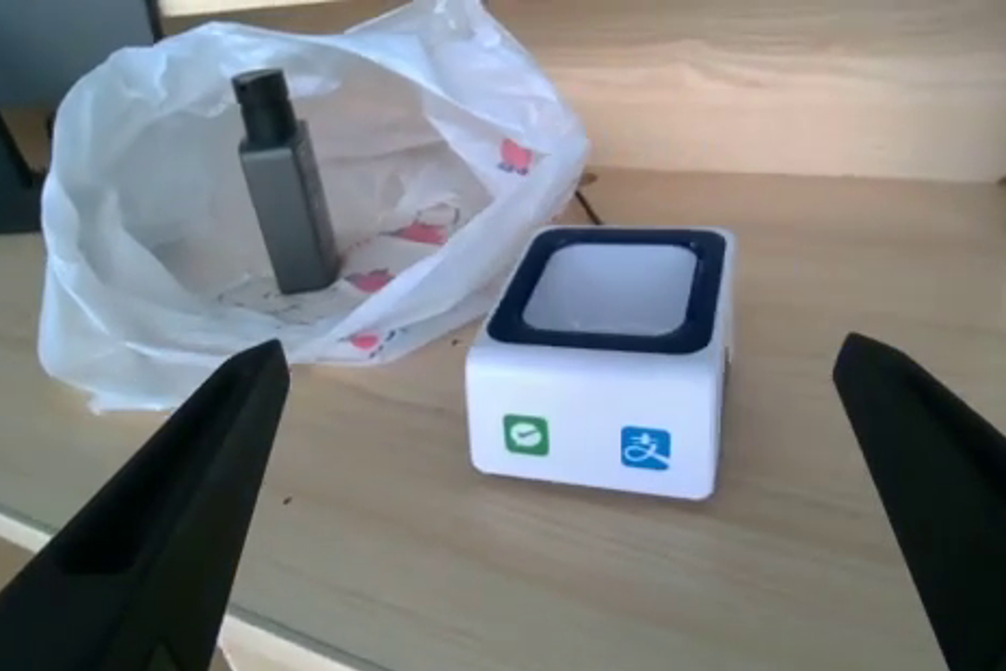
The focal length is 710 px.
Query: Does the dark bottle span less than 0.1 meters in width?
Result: yep
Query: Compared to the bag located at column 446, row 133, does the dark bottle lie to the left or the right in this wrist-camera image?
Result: left
